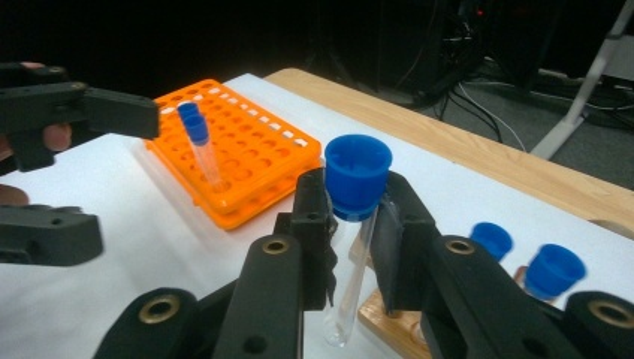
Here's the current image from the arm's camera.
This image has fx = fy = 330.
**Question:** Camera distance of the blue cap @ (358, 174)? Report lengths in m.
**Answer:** 0.07 meters

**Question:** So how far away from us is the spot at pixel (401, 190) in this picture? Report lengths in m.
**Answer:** 0.08 meters

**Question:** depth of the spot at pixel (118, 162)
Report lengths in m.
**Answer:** 0.41 meters

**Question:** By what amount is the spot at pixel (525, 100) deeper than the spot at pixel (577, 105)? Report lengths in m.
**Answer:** 0.32 meters

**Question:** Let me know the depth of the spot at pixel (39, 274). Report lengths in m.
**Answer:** 0.29 meters

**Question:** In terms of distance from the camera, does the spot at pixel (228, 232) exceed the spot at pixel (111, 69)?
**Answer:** no

